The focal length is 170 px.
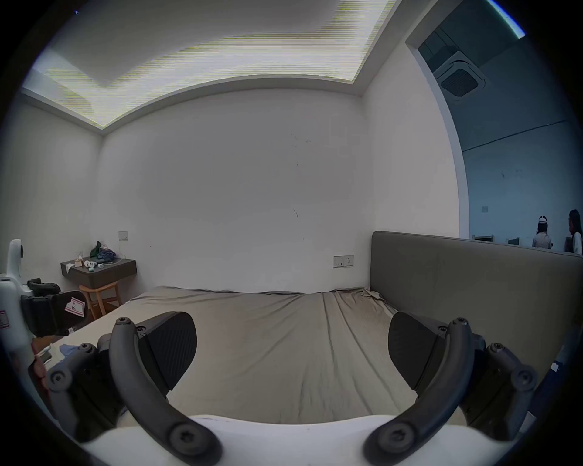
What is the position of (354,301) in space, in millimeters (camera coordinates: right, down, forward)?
(468, 503, 1164)

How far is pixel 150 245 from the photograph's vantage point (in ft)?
4.236

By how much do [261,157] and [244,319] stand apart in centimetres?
119.7

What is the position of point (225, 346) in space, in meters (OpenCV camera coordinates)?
(-0.315, 0.540, 0.670)

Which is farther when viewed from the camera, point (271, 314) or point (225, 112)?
point (225, 112)

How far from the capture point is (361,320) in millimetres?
897

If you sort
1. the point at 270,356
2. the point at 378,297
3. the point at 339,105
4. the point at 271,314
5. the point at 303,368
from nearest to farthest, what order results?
1. the point at 303,368
2. the point at 270,356
3. the point at 271,314
4. the point at 378,297
5. the point at 339,105

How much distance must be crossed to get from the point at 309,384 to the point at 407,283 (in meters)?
0.792

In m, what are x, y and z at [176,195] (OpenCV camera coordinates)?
(-1.004, -0.334, 1.281)

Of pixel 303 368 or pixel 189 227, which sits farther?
pixel 189 227

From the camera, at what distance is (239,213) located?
4.350 ft

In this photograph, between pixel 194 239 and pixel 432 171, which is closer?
pixel 432 171

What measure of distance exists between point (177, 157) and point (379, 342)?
6.569 ft

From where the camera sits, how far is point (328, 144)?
1327 millimetres

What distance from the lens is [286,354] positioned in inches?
25.48

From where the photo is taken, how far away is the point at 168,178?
4.145ft

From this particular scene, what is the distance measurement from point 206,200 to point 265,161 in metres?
0.575

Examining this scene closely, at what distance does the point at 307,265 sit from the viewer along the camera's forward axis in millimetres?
1384

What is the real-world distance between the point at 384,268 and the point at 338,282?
0.419 metres

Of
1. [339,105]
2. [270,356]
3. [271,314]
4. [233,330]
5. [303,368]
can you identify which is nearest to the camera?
[303,368]

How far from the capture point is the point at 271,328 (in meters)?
0.862

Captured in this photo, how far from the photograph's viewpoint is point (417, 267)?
79.1 cm

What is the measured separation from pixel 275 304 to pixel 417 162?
4.350 ft
